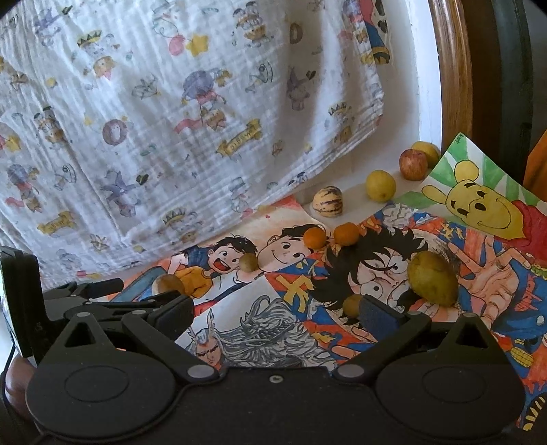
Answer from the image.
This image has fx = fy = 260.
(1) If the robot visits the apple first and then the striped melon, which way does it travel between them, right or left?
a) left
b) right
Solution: a)
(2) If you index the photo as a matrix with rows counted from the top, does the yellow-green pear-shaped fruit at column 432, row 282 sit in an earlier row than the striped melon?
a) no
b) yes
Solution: a)
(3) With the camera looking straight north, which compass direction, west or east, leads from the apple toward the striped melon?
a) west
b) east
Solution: a)
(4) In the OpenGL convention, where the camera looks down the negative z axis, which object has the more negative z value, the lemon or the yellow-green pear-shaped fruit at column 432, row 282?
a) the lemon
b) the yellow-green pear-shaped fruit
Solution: a)
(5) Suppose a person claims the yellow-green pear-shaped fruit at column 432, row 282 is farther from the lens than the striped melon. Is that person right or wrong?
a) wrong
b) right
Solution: a)
